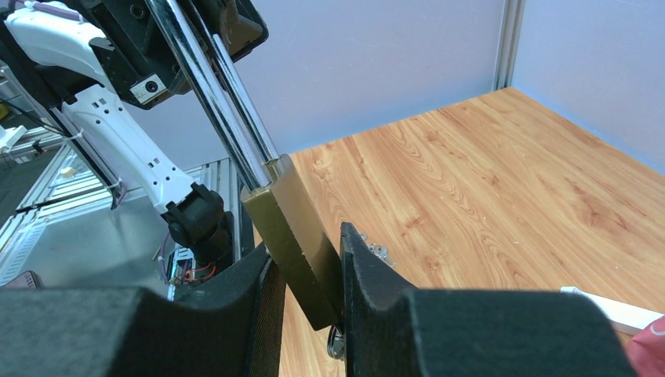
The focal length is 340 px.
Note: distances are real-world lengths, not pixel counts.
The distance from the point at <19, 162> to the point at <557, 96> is 153.5 cm.
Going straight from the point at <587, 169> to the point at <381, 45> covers 48.0 cm.
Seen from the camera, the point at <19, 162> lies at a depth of 107.0 cm.
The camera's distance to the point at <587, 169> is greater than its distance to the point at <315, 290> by 50.1 cm.
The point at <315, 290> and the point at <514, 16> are 90.4 cm apart.
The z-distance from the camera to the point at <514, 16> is 77.4 cm.
